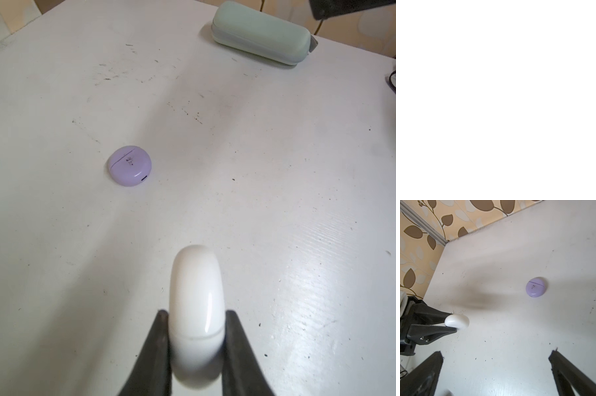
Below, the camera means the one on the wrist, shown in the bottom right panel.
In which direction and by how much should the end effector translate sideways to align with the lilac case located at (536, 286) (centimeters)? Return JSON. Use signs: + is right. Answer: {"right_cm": 10.7}
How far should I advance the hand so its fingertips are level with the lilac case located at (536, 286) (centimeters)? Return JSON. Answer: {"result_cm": 19.7}
